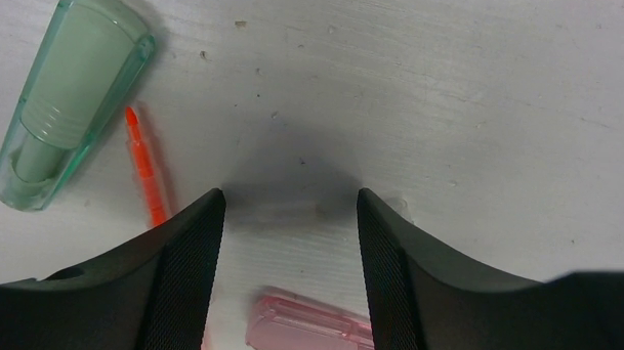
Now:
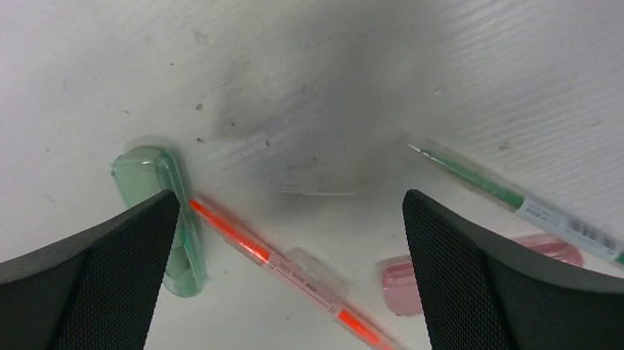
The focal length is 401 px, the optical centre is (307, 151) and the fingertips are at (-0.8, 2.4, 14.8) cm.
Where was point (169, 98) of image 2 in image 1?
out of view
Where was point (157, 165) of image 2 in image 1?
[138, 45]
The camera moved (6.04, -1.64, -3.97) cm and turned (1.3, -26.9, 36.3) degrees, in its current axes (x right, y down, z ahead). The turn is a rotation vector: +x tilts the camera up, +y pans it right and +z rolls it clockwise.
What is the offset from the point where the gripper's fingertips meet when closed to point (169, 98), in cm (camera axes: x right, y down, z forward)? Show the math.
Same point in image 1: out of view, so can't triangulate
Depth ≈ 16.4 cm
Right of the camera = (x - centre x) · depth / focal length = (169 - 307) · 16.4 / 401 = -5.6 cm
Down from the camera = (y - centre y) · depth / focal length = (98 - 151) · 16.4 / 401 = -2.2 cm
From the fingertips = (right, down, depth) - fingertips = (-5.6, -2.2, 16.4) - (-0.8, 2.4, 14.8) = (-4.8, -4.6, 1.6) cm
Between the fingers? no
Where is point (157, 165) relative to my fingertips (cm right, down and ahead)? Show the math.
Same point in image 1: (138, 45)
Lens distortion: small
Without the rotation = (138, 45) rotated by (-1.3, 26.9, -36.3) degrees = (301, 118)
Parallax in x = 301 - 157 = 144 px
Pixels from centre = 301 - 307 = -6 px
Depth = (focal length · move right - pixels from centre · move ahead) / parallax = (401 · 6.04 - (-6) · (-3.97)) / 144 = (2422.04 - 23.82) / 144 = 2398.22 / 144 = 16.7 cm
Right of the camera = (x - centre x) · depth / focal length = (157 - 307) · 16.7 / 401 = -6.2 cm
Down from the camera = (y - centre y) · depth / focal length = (165 - 151) · 16.7 / 401 = 0.6 cm
From the fingertips = (right, down, depth) - fingertips = (-6.2, 0.6, 16.7) - (-0.8, 2.4, 14.8) = (-5.4, -1.8, 1.9) cm
Between the fingers? no
